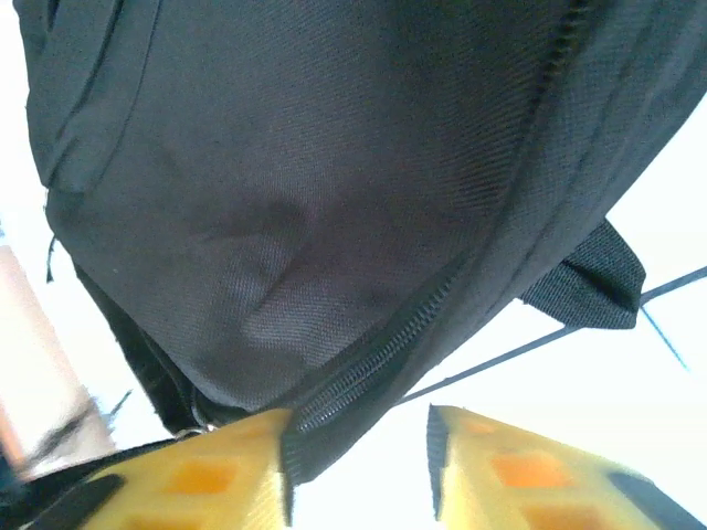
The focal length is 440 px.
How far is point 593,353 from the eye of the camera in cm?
17.9

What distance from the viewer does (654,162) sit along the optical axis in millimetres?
148

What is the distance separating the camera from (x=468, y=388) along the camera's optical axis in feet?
0.730

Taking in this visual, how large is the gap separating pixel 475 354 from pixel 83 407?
0.688m

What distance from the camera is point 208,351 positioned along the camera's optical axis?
0.701 ft

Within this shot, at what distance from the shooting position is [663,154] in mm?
146

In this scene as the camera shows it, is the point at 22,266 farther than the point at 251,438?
Yes

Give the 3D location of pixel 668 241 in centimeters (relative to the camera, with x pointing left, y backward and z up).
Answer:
(-11.1, -15.2, 1.0)

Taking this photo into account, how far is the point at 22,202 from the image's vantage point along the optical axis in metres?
0.588

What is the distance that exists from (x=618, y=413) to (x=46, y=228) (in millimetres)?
639

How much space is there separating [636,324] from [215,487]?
0.166m

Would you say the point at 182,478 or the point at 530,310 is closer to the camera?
the point at 182,478

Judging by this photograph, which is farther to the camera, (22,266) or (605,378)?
(22,266)

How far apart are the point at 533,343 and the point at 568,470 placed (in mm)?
138

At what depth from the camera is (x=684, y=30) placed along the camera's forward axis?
4.58 inches

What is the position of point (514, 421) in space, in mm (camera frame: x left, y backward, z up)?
(-79, -212, -74)

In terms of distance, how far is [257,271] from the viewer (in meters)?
0.200

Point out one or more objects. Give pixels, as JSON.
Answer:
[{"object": "zip", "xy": [377, 353]}]
